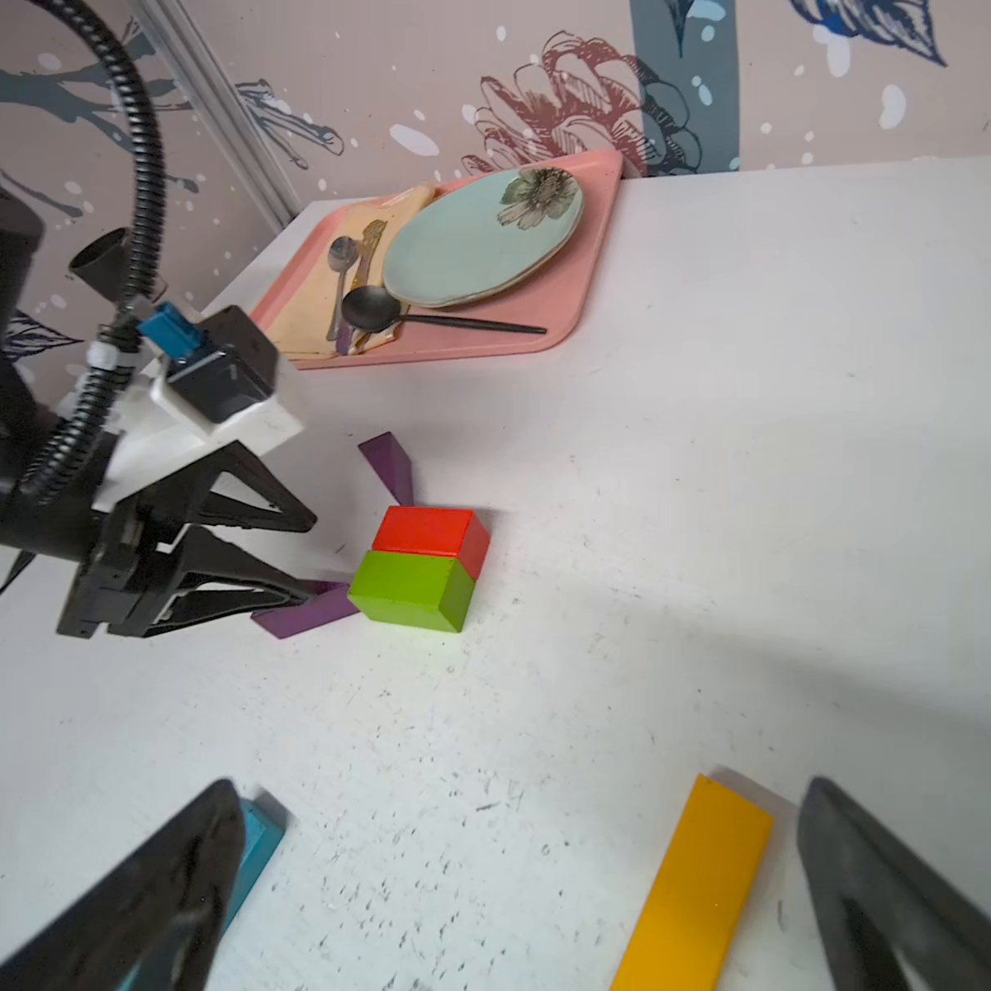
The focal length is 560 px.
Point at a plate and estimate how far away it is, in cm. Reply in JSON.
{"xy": [500, 225], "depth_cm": 53.8}
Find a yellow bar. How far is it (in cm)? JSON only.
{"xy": [693, 910], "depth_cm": 19.7}
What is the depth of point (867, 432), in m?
0.300
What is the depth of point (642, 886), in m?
0.218
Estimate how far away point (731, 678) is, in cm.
25.1
